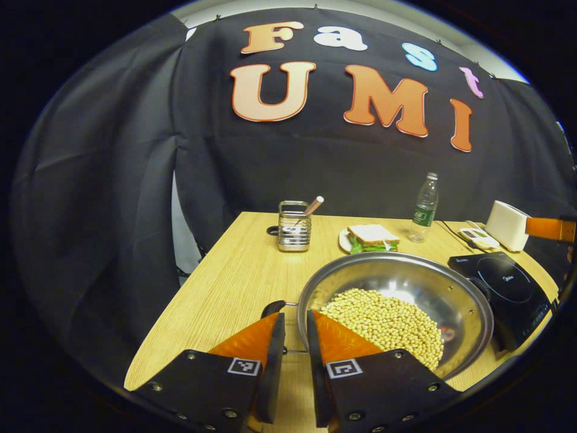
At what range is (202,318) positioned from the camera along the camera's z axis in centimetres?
19.6

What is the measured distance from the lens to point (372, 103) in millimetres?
526

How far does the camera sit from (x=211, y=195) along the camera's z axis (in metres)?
0.777

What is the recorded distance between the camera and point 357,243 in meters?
0.401

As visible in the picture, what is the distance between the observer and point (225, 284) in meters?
0.268

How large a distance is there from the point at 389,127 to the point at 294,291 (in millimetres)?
671

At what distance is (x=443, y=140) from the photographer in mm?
524

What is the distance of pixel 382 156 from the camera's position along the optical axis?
23.86 inches

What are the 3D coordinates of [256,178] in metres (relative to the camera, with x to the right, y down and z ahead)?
(-0.125, -0.168, 0.724)

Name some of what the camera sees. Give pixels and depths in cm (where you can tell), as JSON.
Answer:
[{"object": "steel pot", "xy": [421, 283], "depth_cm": 20.6}, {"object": "wooden table", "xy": [234, 283], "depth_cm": 27.3}, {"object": "black induction cooktop", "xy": [502, 283]}]

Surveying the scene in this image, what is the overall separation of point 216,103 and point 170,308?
79.4cm

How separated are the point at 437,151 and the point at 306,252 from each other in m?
0.695

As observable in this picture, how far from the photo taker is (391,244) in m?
0.382

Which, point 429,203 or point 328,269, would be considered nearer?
point 328,269

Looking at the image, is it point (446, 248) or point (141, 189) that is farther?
point (141, 189)

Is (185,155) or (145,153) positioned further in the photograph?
(185,155)

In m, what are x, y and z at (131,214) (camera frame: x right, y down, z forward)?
(-0.533, -0.010, 0.491)

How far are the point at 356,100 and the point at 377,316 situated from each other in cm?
70.6
